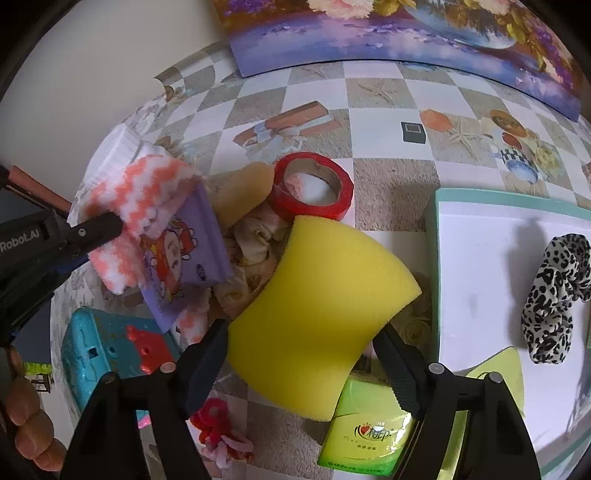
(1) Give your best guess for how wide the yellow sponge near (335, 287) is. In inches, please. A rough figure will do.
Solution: 2 in.
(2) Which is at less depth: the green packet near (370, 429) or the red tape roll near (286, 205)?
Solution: The green packet.
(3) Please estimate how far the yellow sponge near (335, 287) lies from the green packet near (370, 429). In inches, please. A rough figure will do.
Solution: 3 in.
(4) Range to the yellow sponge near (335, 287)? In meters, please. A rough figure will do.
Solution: 0.10 m.
